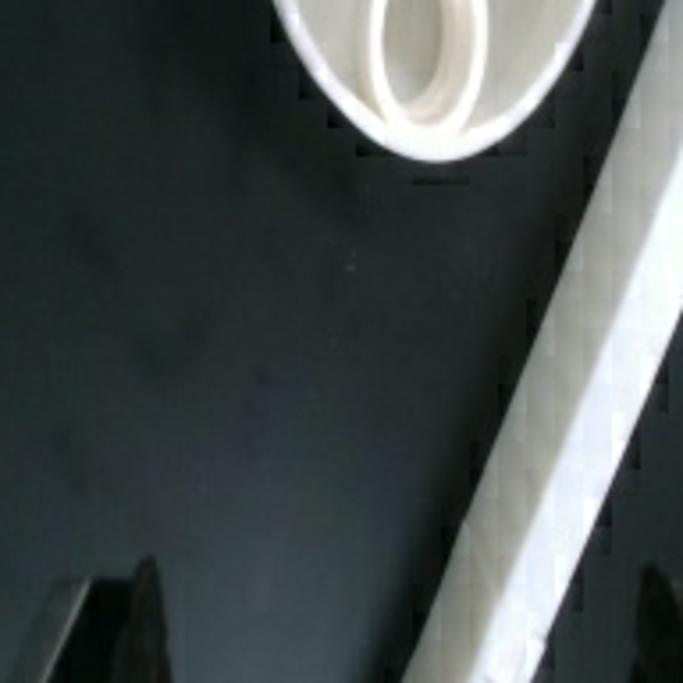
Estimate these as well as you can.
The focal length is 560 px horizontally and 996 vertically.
Given the surface at (602, 535) and the surface at (485, 247), the farther one from the lens is the surface at (602, 535).
The distance between the camera and the surface at (538, 574) comes out to 7.2 inches.
The range from the camera to the surface at (265, 144) is 6.8 inches.
The surface at (208, 549) has a depth from the camera of 7.7 inches.
By my estimate, the surface at (492, 233) is 7.6 inches from the camera.
The surface at (265, 144) lies at a distance from the surface at (208, 549) of about 3.2 inches.
In camera coordinates, the surface at (666, 307) has a depth of 6.8 inches.
